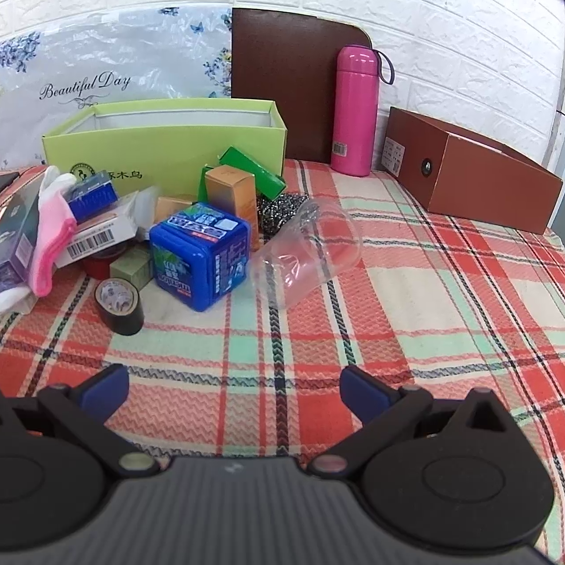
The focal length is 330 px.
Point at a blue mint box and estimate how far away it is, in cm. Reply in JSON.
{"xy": [201, 246], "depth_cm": 20.9}
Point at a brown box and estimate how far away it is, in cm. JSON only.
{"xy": [459, 172], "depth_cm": 32.2}
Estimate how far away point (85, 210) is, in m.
0.231
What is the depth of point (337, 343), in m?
0.218
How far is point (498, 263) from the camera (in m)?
0.304
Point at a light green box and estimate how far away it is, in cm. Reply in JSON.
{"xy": [147, 142], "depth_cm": 31.2}
